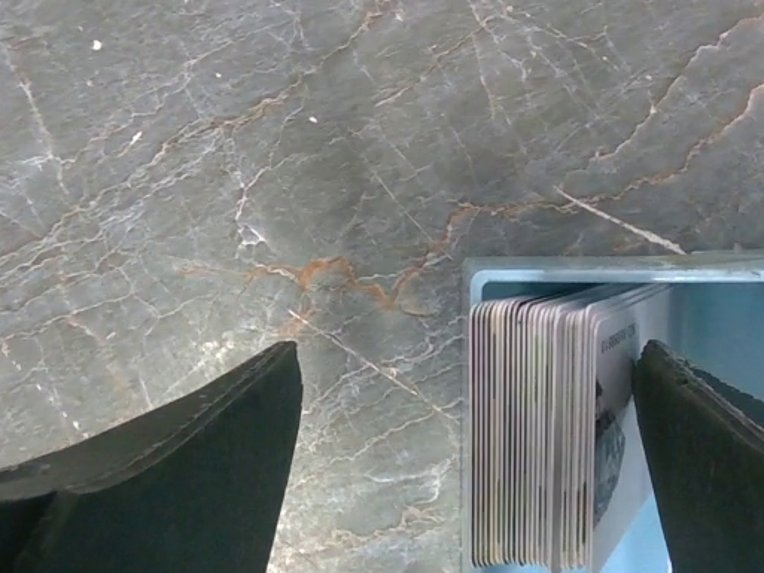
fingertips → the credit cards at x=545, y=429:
2.8 cm
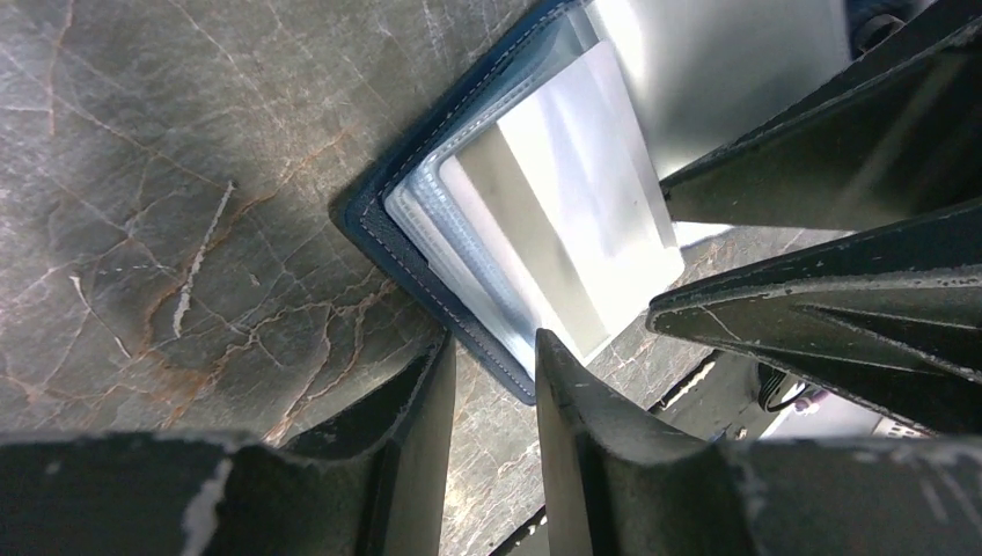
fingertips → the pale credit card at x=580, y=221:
4.4 cm
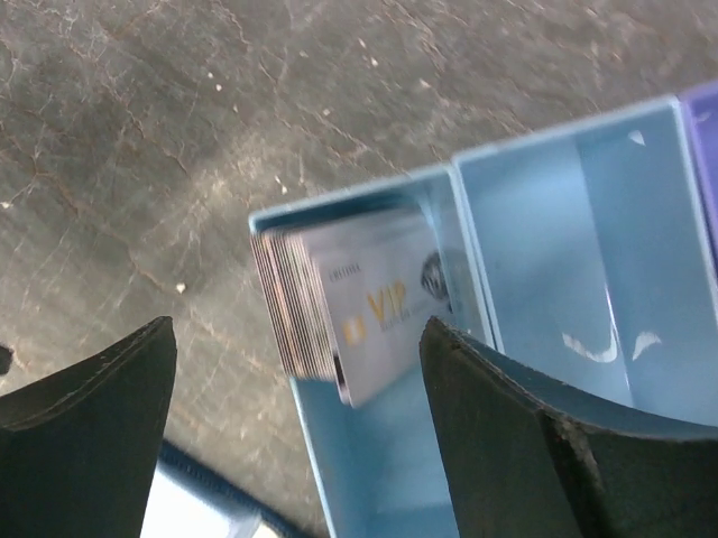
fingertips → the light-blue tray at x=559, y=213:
15.6 cm
